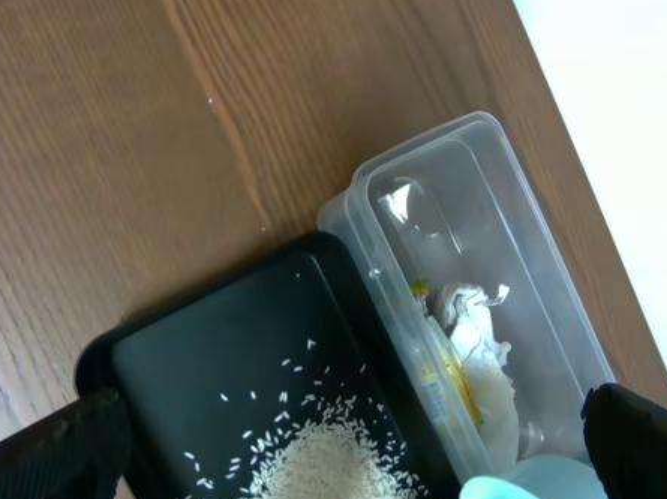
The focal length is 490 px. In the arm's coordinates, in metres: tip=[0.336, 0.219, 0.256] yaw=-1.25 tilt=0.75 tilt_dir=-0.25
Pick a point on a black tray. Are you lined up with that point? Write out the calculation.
Black tray: pixel (201, 361)
Spot straight below the gripper: (172, 343)
Error right in the picture ≈ 0.020 m
Error up in the picture ≈ -0.013 m
Picture right, in the arm's axes = (cos(yaw), sin(yaw)) = (cos(-1.25), sin(-1.25)) = (0.315, -0.949)
Picture up, in the arm's axes = (-sin(yaw), cos(yaw)) = (0.949, 0.315)
Move = error right * picture right + error up * picture up = 0.020 * (0.315, -0.949) + (-0.013) * (0.949, 0.315) = (-0.006, -0.023) m
Target = tip + move = (0.336, 0.219) + (-0.006, -0.023) = (0.330, 0.196) m
Distance to move = sqrt((-0.006)^2 + (-0.023)^2) = 0.024 m
Lined up (within 0.02 m)? 0.024 >= 0.02, so no
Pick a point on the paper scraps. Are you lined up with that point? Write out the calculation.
Paper scraps: pixel (477, 322)
Spot straight below the gripper: (172, 343)
Error right in the picture ≈ 0.224 m
Error up in the picture ≈ 0.016 m
Picture right, in the arm's axes = (cos(yaw), sin(yaw)) = (cos(-1.25), sin(-1.25)) = (0.315, -0.949)
Picture up, in the arm's axes = (-sin(yaw), cos(yaw)) = (0.949, 0.315)
Move = error right * picture right + error up * picture up = 0.224 * (0.315, -0.949) + 0.016 * (0.949, 0.315) = (0.086, -0.208) m
Target = tip + move = (0.336, 0.219) + (0.086, -0.208) = (0.422, 0.011) m
Distance to move = sqrt(0.086^2 + (-0.208)^2) = 0.225 m
Lined up (within 0.02 m)? 0.225 >= 0.02, so no
